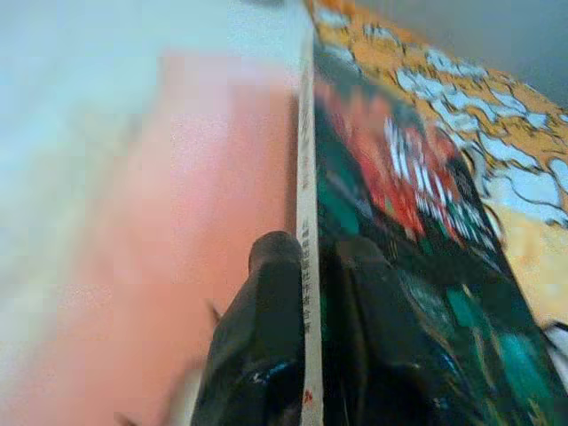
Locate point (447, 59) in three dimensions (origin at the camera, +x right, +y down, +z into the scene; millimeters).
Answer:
(454, -443, 1016)

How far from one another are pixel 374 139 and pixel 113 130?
0.921ft

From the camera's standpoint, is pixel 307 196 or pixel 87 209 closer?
pixel 307 196

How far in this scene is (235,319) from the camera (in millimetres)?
67

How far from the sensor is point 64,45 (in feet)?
1.50

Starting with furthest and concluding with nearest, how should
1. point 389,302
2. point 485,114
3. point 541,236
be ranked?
point 485,114 → point 541,236 → point 389,302

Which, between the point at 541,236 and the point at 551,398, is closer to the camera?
the point at 551,398

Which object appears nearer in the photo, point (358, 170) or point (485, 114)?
point (358, 170)

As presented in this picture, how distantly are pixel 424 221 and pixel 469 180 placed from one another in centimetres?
9.8

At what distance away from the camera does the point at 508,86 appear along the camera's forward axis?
40.20 inches

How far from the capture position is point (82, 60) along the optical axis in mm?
447

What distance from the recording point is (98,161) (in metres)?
0.33

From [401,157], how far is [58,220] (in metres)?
0.25

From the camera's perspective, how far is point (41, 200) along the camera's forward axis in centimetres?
28.2

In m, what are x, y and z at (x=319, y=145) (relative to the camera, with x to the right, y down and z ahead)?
(0.015, -0.032, 0.166)

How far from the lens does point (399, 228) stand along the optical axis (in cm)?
16.5

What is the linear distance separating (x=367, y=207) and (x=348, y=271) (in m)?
0.09

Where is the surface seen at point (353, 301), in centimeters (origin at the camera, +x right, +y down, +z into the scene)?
(1.3, 1.6, 7.0)

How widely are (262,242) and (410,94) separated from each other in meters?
0.70

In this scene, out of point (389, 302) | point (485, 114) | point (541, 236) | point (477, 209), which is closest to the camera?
point (389, 302)

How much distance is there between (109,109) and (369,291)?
1.327ft

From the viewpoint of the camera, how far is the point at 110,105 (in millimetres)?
397

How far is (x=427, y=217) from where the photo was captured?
0.623 ft
